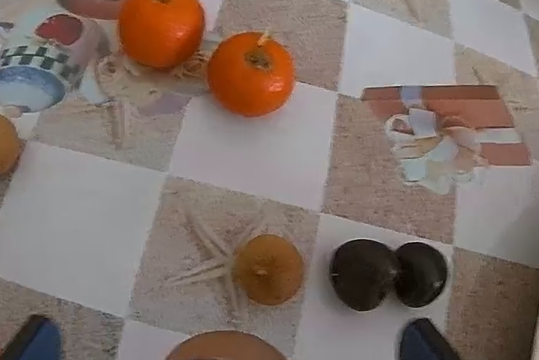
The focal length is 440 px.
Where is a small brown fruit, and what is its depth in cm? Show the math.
Pixel: (267, 266)
Edge pixels: (248, 241), (290, 298)
Span in the image = √((290 − 248)² + (298 − 241)²) = 71 px
True span ≈ 2.6 cm
Distance from the camera = focal length × true span / span in the image = 440 × 2.6 / 71 = 16.1 cm
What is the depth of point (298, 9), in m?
0.214
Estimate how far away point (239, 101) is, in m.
0.173
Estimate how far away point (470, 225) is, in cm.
18.4
